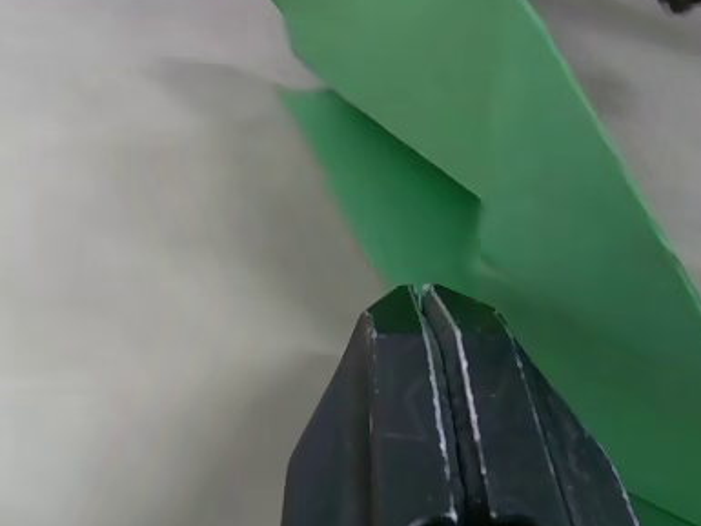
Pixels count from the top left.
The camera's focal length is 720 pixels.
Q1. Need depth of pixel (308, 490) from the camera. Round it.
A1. 6 centimetres

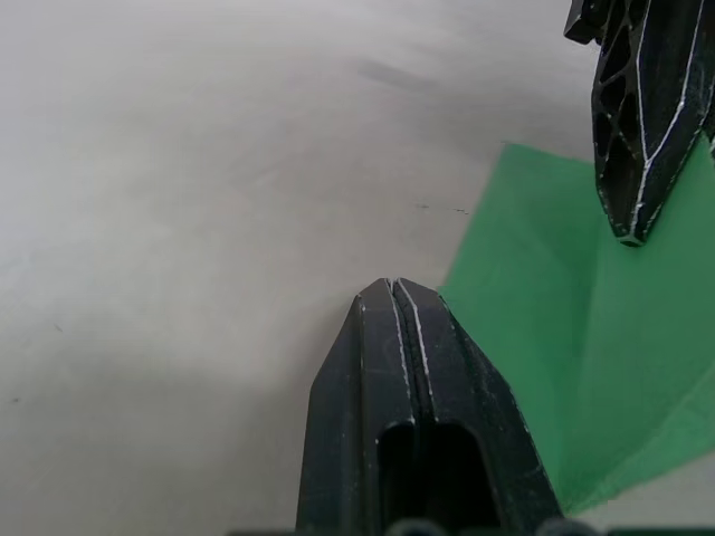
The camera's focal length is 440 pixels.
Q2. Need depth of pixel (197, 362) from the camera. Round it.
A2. 9 centimetres

